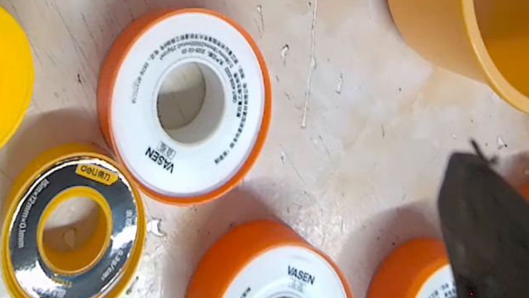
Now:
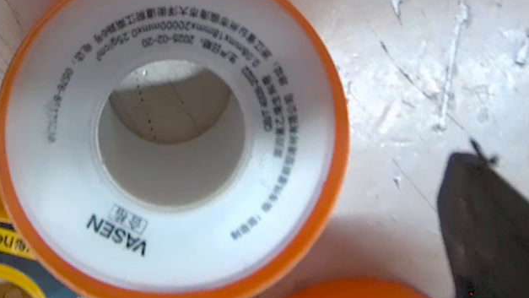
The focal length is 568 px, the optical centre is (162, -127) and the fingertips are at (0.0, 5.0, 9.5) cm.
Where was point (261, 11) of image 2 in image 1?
[235, 39]
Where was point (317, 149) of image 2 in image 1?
[256, 115]
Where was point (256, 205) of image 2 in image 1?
[227, 144]
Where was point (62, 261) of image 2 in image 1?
[132, 176]
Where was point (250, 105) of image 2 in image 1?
[227, 87]
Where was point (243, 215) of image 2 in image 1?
[220, 150]
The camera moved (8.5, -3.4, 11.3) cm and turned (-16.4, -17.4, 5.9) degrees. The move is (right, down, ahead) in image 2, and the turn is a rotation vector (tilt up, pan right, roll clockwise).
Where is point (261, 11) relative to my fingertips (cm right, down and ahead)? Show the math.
In image 1: (235, 39)
Lens distortion: small
Without the rotation = (235, 39) rotated by (16.4, 17.4, -5.9) degrees = (427, -140)
Disparity in x = 427 - 261 = 166 px
Pixels from centre = 427 - 162 = 265 px
Depth = (focal length * move right - pixels from centre * move ahead) / disparity = (568 * 8.5 - 265 * 11.3) / 166 = (4828 - 2994.5) / 166 = 1833.5 / 166 = 11.0 cm
Right of the camera ≈ 1.9 cm
Down from the camera ≈ 2.5 cm
Offset = (right, down, depth) - fingertips = (1.9, 2.5, 11.0) - (0.0, 5.0, 9.5) = (1.9, -2.5, 1.5) cm
Would closing now pinch that exact spot? no
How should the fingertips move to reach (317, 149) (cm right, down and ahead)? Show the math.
In image 1: (256, 115)
Lens distortion: small
Without the rotation = (256, 115) rotated by (16.4, 17.4, -5.9) degrees = (452, -66)
Disparity in y = -66 - 149 = -215 px
Pixels from centre = -66 - (-127) = 61 px
Depth = (focal length * move down - pixels from centre * move ahead) / disparity = (568 * (-3.4) - 61 * 11.3) / (-215) = (-1931.2 - 689.3) / (-215) = -2620.5 / (-215) = 12.2 cm
Right of the camera ≈ 3.3 cm
Down from the camera ≈ 5.6 cm
Offset = (right, down, depth) - fingertips = (3.3, 5.6, 12.2) - (0.0, 5.0, 9.5) = (3.3, 0.6, 2.7) cm
Would closing now pinch that exact spot? no
